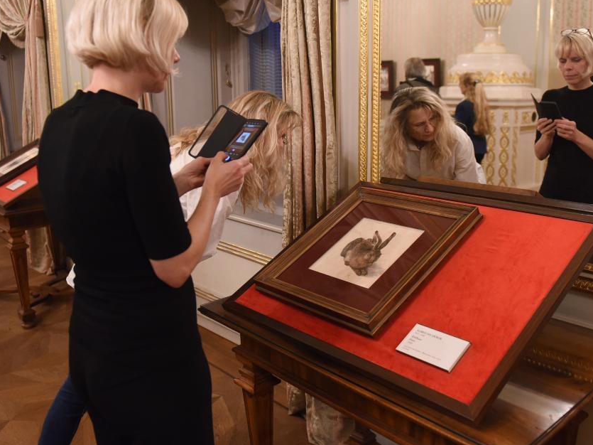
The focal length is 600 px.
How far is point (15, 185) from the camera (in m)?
4.145
